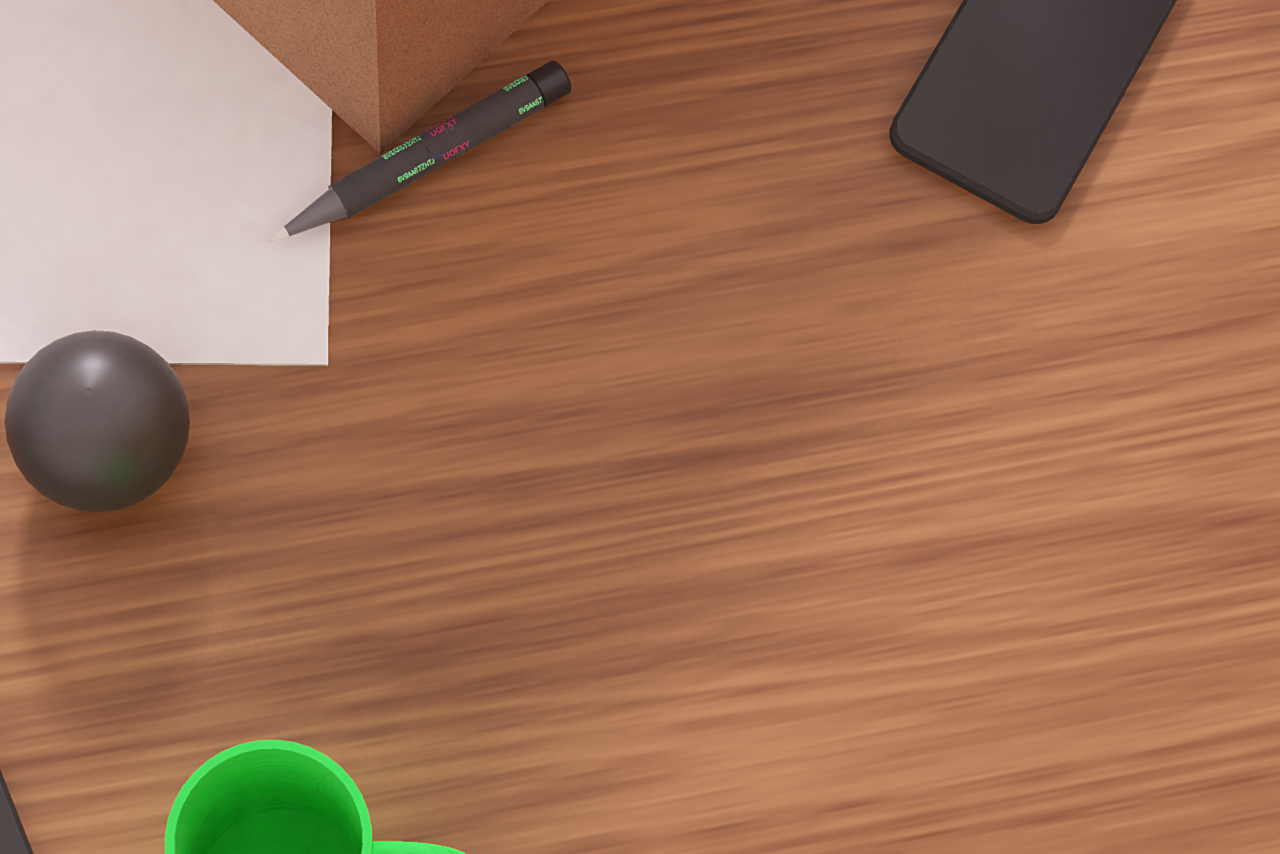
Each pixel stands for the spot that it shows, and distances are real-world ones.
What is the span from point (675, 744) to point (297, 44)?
304 millimetres

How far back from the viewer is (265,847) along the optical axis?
3.625 feet

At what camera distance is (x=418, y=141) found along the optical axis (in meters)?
1.183

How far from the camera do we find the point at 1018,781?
3.725 ft

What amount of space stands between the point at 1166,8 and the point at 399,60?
0.319 metres

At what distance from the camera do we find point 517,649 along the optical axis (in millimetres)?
1139

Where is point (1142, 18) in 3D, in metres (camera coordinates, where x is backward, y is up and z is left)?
(-1.230, 0.164, -0.202)

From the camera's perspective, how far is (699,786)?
112.7 cm

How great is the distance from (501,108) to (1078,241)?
0.764ft

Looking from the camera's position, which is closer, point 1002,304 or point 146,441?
point 146,441

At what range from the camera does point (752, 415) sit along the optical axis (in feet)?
3.852

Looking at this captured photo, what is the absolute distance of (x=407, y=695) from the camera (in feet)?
3.708

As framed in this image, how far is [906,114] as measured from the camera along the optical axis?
3.967 feet

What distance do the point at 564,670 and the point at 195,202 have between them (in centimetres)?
23.3

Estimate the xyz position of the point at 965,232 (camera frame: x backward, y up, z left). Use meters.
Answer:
(-1.204, 0.077, -0.128)

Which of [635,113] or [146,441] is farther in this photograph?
[635,113]

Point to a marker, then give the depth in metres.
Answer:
(433, 148), 1.182 metres
